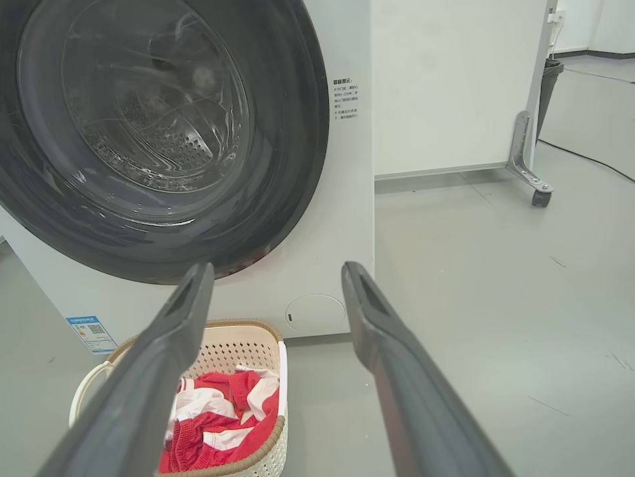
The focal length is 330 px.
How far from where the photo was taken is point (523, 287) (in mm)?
731

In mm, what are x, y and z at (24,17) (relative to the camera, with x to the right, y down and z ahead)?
(-341, -260, 352)

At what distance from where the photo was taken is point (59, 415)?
0.590 m

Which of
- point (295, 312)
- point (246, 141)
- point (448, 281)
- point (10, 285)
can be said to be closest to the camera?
point (246, 141)

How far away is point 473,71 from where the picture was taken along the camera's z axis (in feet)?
3.290

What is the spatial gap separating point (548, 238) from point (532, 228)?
5.1 centimetres

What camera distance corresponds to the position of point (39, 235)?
1.516 feet

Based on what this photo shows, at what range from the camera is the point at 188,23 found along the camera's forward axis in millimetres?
382

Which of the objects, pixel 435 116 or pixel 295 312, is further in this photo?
pixel 435 116

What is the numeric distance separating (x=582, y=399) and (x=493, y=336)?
161 millimetres

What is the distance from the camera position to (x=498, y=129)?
3.593 ft

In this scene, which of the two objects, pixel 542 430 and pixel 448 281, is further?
pixel 448 281

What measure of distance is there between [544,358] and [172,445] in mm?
626

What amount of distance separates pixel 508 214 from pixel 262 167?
2.777 feet

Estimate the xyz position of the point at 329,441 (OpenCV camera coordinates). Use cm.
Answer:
(2.0, 31.7, 48.2)

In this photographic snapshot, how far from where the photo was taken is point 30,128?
0.420 m

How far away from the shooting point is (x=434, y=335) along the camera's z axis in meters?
0.643
